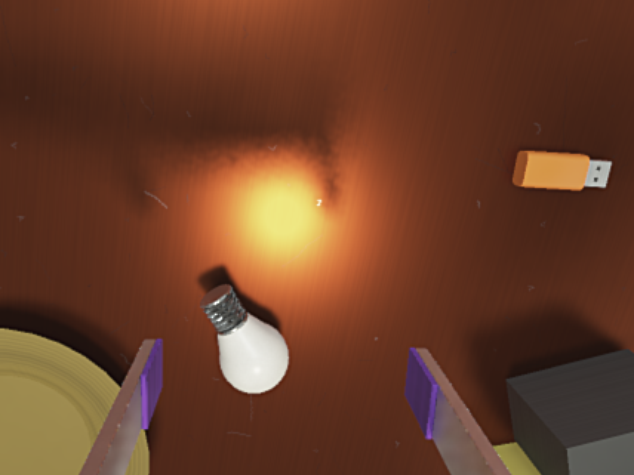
Tell me how far into the scene the block at pixel 612,432 sits, measured from the camera. Use centimetres. Just the number.
Answer:
24.5
Report the depth value at pixel 381,95. Use centimetres. Just the number.
Answer:
23.1
Checking: how far is the plug at pixel 559,170 from my camera right now in centimetres? Just the number.
Answer:
24.6
In terms of distance to the camera, which is greater: pixel 536,244 or the bulb at pixel 245,344?
Answer:
pixel 536,244
